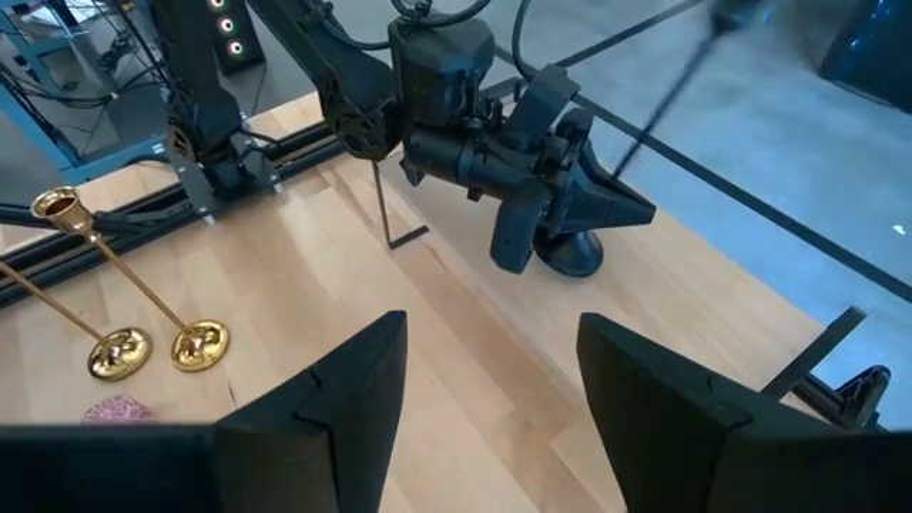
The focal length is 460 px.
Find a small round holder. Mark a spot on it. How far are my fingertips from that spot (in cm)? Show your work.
Where the fingertips would meet: pixel (499, 334), depth ≈ 10.9 cm
Small round holder: pixel (201, 342), depth ≈ 53.6 cm
Ahead = object depth - fingertip depth = 53.6 - 10.9 = 42.7 cm
Right of the fingertips ≈ -30.4 cm
Down from the fingertips ≈ 8.3 cm
Distance = √(ahead² + right² + down²) = √(42.7² + (-30.4)² + 8.3²) = 53.1 cm
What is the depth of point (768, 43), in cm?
247.5
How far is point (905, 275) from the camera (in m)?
1.554
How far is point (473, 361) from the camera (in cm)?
52.4
